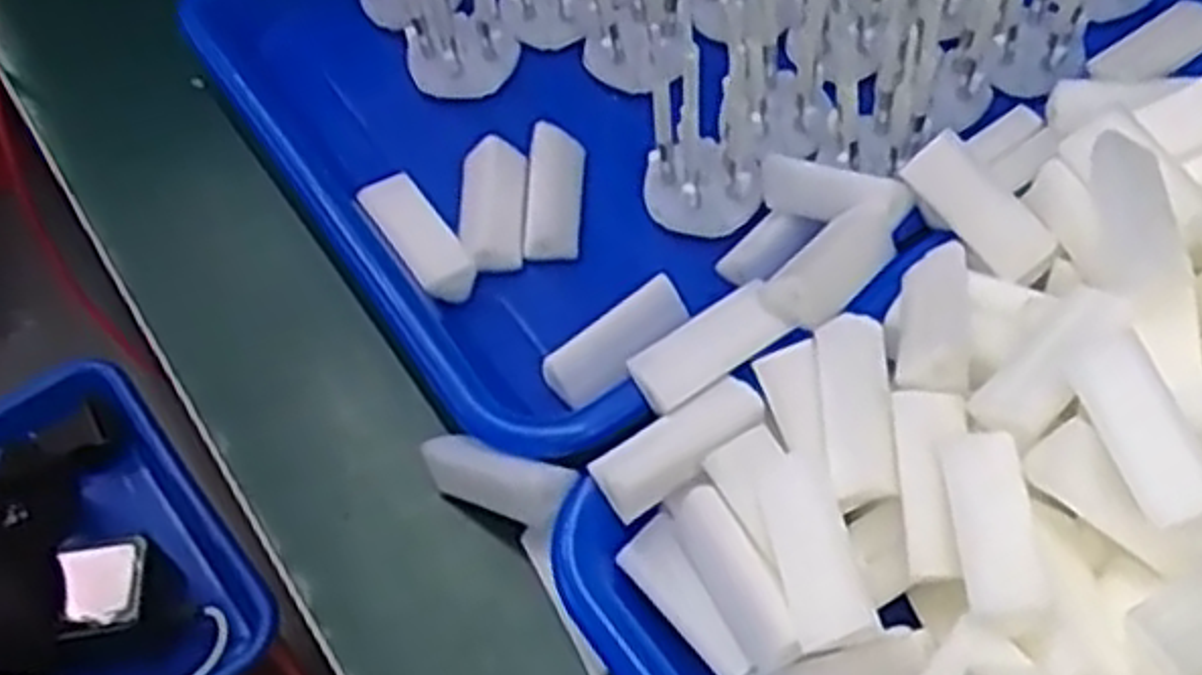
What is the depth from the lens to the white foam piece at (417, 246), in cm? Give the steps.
Edges: (377, 181), (465, 301)
Physical span across the line of sight: about 4.7 cm
Span in the image = sqrt((465 - 377)^2 + (301 - 181)^2) = 149 px
Focal length: about 1200 px
Distance from the camera = focal length * physical span / span in the image = 1200 * 4.7 / 149 = 37.9 cm
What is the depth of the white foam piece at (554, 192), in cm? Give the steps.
Edges: (555, 125), (546, 263)
Physical span across the line of sight: about 4.5 cm
Span in the image = sqrt((555 - 546)^2 + (263 - 125)^2) = 138 px
Distance from the camera = focal length * physical span / span in the image = 1200 * 4.5 / 138 = 39.1 cm
